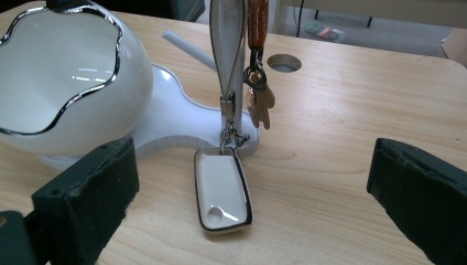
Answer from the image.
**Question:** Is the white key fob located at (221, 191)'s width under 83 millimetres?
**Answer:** Yes.

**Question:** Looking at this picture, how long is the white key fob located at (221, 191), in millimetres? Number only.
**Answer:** 63

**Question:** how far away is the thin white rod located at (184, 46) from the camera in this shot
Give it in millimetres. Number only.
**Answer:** 177

